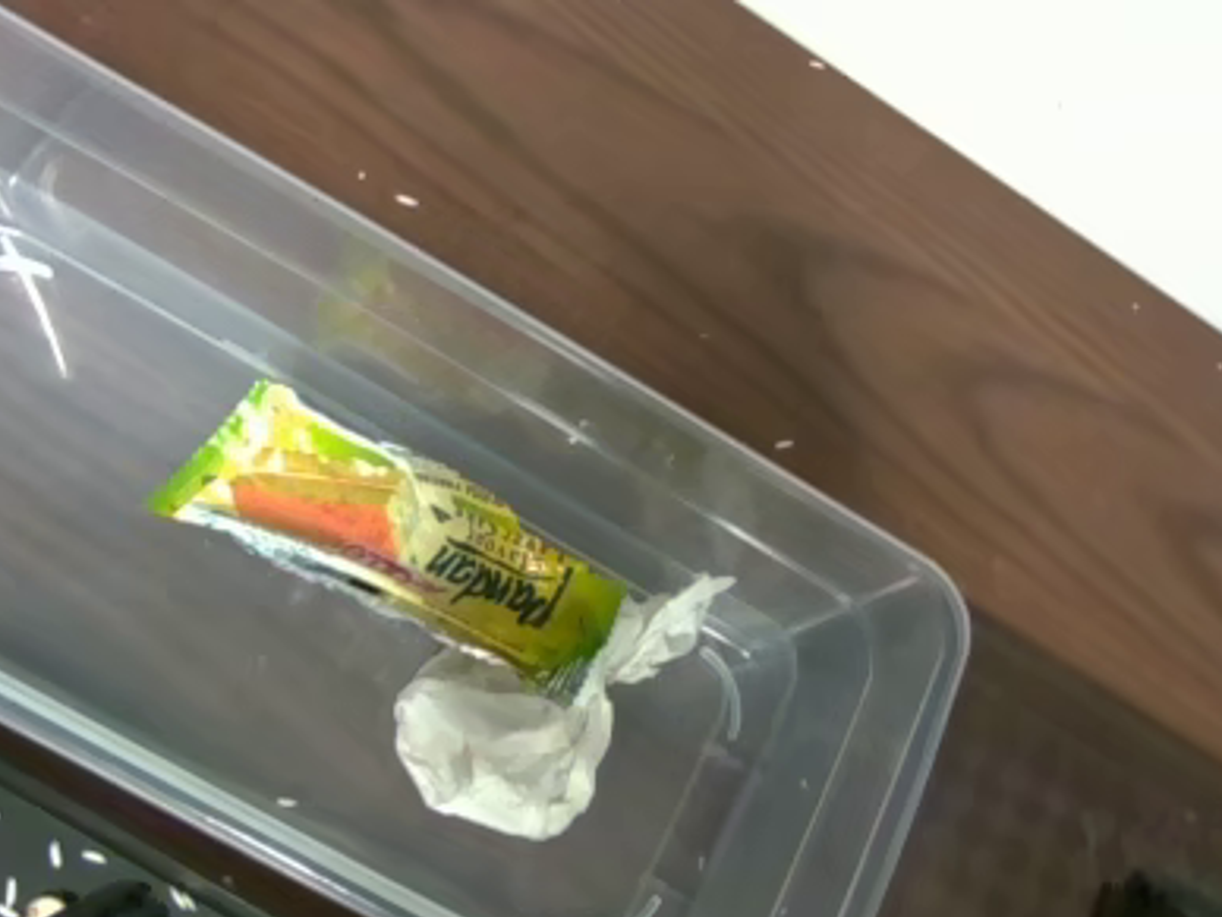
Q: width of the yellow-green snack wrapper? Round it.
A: 4 cm.
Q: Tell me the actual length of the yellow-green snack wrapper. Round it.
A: 13 cm.
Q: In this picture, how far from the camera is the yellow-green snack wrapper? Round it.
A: 30 cm.
